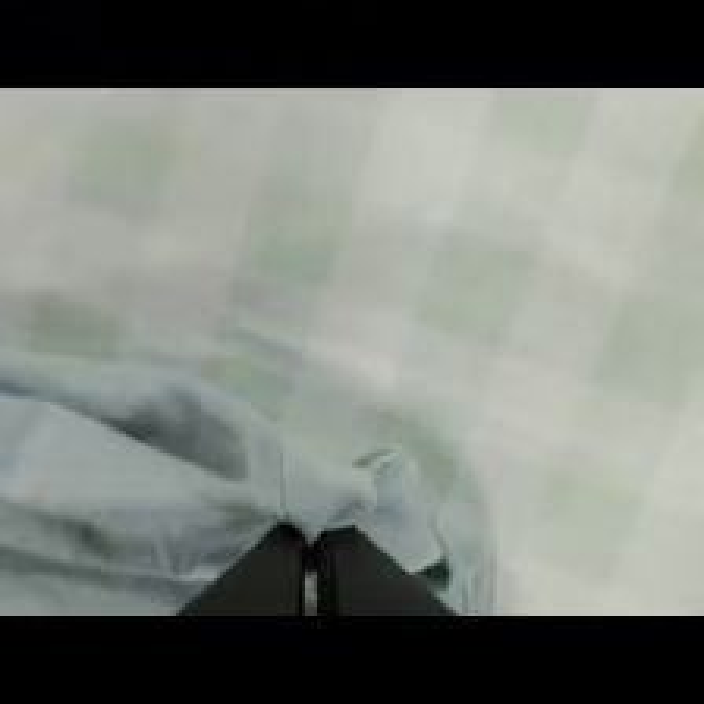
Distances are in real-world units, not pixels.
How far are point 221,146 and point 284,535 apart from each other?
0.621ft

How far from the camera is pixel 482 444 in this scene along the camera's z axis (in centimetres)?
31.2

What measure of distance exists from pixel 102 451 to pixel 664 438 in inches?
9.27

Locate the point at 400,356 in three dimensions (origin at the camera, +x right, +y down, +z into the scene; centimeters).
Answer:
(4.1, -1.5, 30.9)

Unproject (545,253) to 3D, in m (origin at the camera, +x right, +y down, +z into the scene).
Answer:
(0.099, -0.057, 0.298)

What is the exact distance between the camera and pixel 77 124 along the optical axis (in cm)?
30.3

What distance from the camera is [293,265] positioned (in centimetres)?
30.5

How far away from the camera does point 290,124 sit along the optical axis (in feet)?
0.97

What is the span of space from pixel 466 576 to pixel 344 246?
153 millimetres

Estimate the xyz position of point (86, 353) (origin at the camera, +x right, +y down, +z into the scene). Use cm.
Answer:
(-9.7, -1.7, 31.8)

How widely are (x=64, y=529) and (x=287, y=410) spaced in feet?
0.35

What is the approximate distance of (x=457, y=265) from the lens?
11.84 inches

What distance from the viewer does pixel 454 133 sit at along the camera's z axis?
293 mm

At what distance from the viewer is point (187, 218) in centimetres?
30.5

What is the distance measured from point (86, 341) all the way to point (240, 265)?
3.00 inches

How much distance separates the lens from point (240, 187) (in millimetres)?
302

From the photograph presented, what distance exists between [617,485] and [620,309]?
0.247 feet

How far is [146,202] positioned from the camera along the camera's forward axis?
1.002 ft
